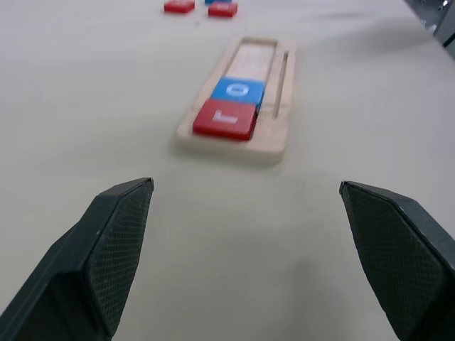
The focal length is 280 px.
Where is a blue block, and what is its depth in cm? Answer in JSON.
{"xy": [240, 90], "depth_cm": 19.7}
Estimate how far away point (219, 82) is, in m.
0.20
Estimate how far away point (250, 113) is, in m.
0.18
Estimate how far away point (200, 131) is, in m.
0.17
